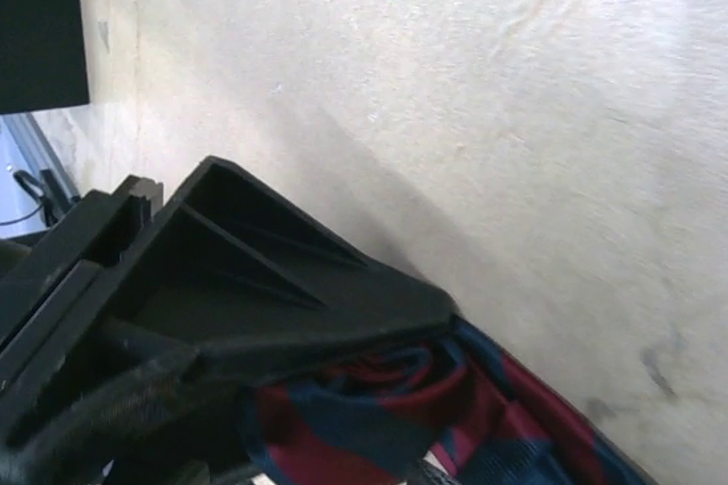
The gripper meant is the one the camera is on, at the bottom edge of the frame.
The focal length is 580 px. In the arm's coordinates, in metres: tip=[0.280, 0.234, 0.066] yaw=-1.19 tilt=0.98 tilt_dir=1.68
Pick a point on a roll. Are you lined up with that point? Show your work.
Roll: at (354, 423)
Spot straight below the gripper: (464, 389)
Error right in the image ≈ -0.004 m
Error up in the image ≈ 0.003 m
Image right, in the arm's axes = (cos(yaw), sin(yaw)) = (cos(-1.19), sin(-1.19)) = (0.372, -0.928)
Image up, in the arm's axes = (-sin(yaw), cos(yaw)) = (0.928, 0.372)
Move = error right * image right + error up * image up = -0.004 * (0.372, -0.928) + 0.003 * (0.928, 0.372) = (0.001, 0.005) m
Target = tip + move = (0.280, 0.234) + (0.001, 0.005) = (0.281, 0.239) m
Length of the move = sqrt(0.001^2 + 0.005^2) = 0.005 m
Lined up (within 0.02 m)? 0.005 < 0.02, so yes
